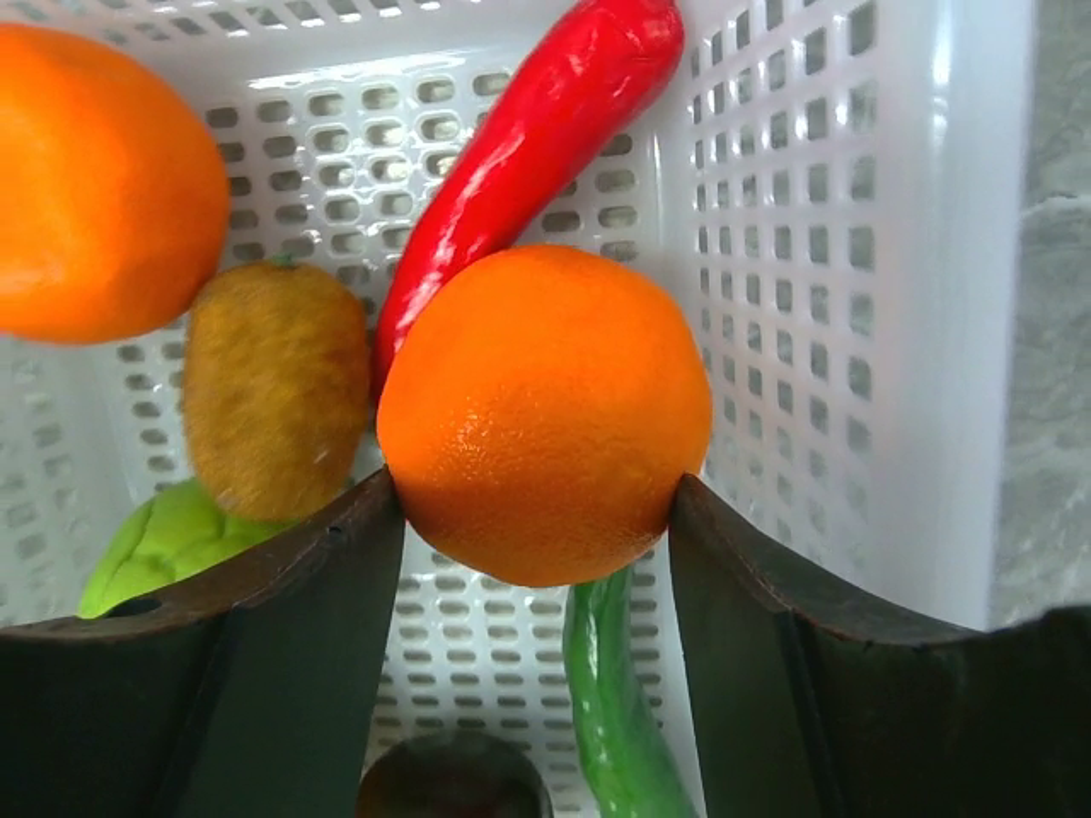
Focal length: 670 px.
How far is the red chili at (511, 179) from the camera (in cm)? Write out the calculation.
Physical size ~ 2.4 cm
Endpoints: (470, 139), (542, 208)
Size in pixels = sqrt((542 - 470)**2 + (208 - 139)**2) = 100 px
Depth = focal length * physical size / size in pixels = 670 * 2.4 / 100 = 16.1 cm
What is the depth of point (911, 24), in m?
0.085
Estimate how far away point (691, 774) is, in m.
0.228
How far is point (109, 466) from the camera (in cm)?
21.4
